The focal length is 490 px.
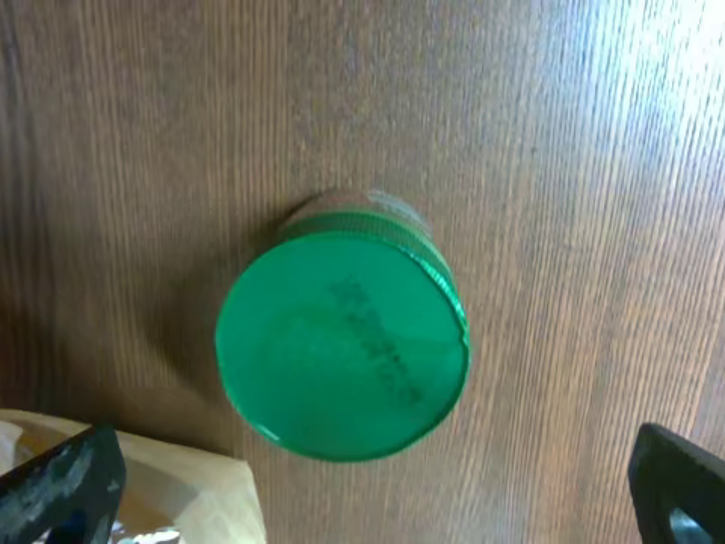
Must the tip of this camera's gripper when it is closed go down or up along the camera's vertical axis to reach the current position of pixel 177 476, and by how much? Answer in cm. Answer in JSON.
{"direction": "down", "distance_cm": 4.2}

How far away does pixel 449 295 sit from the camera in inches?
4.77

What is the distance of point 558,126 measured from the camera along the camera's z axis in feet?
0.613

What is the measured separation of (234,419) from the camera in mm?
230

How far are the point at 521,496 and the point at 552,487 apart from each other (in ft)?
0.050

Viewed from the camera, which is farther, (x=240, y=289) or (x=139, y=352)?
(x=139, y=352)

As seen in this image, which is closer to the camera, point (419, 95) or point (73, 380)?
point (419, 95)

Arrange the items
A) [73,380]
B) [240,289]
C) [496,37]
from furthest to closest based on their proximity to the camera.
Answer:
[73,380] → [496,37] → [240,289]

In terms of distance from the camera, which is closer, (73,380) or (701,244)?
(701,244)

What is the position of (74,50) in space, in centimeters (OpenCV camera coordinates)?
(-10.8, -8.3, 18.6)

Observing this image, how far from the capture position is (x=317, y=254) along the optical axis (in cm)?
11.9

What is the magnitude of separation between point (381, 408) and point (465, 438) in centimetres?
11.6

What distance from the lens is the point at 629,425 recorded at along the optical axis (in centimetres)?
22.4

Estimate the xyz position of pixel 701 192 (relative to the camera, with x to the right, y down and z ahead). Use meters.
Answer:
(0.137, -0.032, 0.192)

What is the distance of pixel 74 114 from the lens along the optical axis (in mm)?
193

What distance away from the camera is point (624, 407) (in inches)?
8.71

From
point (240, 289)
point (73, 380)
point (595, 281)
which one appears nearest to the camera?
point (240, 289)

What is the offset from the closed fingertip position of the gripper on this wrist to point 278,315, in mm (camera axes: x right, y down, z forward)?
(-24, -24, 29)

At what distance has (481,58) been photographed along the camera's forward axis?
0.181 metres

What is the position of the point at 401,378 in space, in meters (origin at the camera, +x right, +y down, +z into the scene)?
(0.010, 0.028, 0.128)

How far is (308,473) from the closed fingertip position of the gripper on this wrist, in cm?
15.9

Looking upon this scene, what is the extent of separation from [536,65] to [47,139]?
0.192 meters

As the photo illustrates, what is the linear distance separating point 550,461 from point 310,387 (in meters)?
0.158

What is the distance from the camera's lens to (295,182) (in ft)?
0.647

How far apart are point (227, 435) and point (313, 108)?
0.505ft

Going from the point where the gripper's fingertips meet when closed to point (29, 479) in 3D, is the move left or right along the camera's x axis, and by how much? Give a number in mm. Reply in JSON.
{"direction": "left", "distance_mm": 51}

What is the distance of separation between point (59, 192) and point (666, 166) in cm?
24.5
